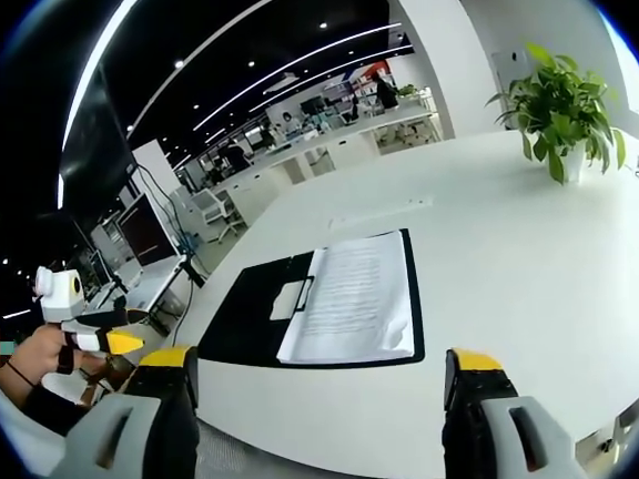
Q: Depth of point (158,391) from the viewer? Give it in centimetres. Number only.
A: 7.5
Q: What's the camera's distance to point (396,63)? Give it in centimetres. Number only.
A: 476.4
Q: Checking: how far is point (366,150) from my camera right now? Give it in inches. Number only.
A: 95.4
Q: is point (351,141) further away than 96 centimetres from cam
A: yes
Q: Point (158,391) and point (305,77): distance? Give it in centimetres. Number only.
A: 685.0
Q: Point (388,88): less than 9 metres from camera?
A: yes
